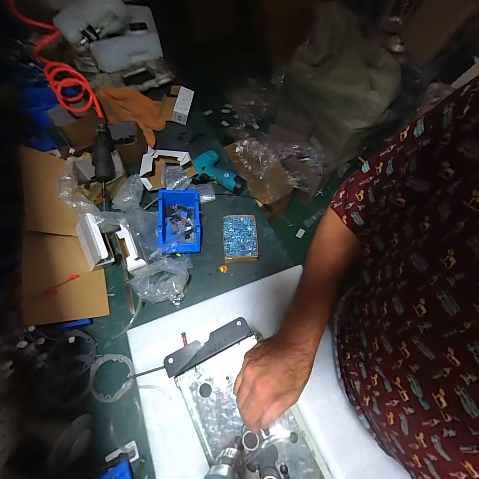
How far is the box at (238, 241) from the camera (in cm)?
75.2
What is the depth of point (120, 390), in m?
0.606
